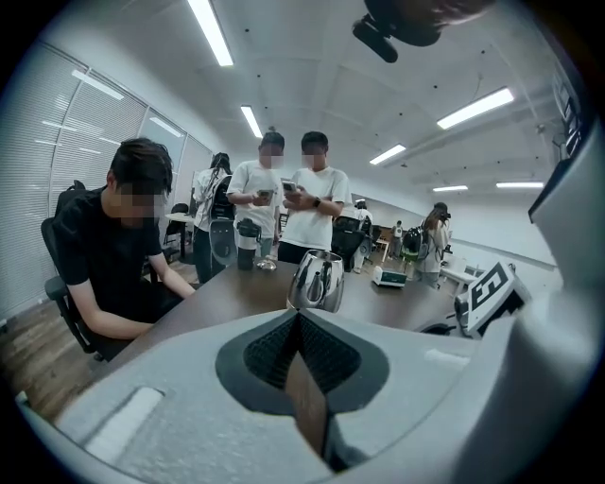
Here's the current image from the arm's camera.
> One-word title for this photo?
Office
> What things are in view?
A shiny silver jug, a dark cup, a brown table, chairs, window blinds, a black-and-white marker and several people are in view.
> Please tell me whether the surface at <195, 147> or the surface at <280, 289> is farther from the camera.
The surface at <195, 147>.
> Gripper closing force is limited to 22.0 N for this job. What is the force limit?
22.0 N
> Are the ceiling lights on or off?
The ceiling lights are on.
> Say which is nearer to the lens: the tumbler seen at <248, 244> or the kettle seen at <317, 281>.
I'd say the kettle.
